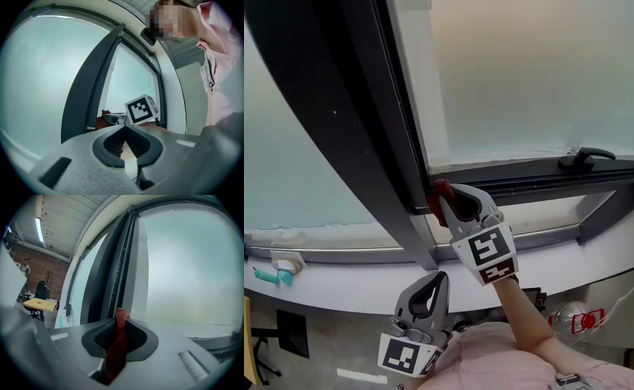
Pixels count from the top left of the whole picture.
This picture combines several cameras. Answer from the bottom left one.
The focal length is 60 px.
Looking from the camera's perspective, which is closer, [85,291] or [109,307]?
[109,307]

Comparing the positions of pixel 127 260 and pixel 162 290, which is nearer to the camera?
pixel 162 290

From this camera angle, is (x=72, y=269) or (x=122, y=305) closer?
(x=122, y=305)

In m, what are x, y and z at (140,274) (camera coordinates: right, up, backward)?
(0.063, 0.055, -0.193)

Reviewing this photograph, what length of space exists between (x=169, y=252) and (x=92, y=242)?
2.00m

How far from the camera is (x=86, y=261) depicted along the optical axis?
39.39 inches

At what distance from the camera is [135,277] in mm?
198

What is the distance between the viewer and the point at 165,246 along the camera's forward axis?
150mm

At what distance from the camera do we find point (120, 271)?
0.15 m

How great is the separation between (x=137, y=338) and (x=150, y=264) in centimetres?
20.7

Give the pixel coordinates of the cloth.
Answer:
(118, 347)

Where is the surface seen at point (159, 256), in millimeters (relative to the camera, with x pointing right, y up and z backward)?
(126, 115, -160)

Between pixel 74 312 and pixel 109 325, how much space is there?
1.27 meters

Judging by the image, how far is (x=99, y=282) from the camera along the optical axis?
5.79 inches

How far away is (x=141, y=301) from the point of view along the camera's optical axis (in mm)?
170

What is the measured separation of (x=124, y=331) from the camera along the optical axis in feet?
0.29

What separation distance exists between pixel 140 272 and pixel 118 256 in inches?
3.67

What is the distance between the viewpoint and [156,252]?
0.17 meters
